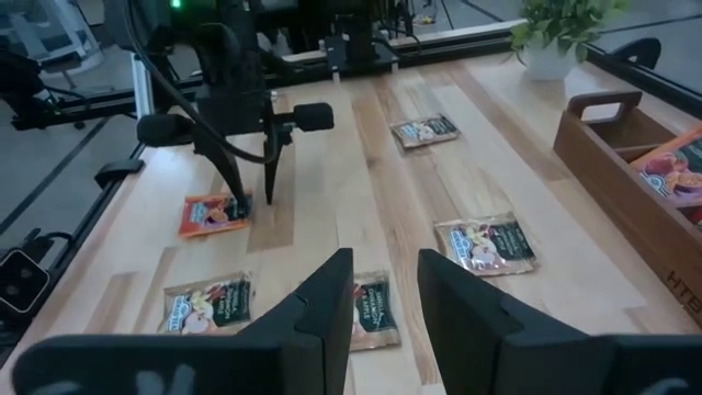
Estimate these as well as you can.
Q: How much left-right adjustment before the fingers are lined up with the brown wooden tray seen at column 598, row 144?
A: 21.9 cm to the right
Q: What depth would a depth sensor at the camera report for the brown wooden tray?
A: 32.9 cm
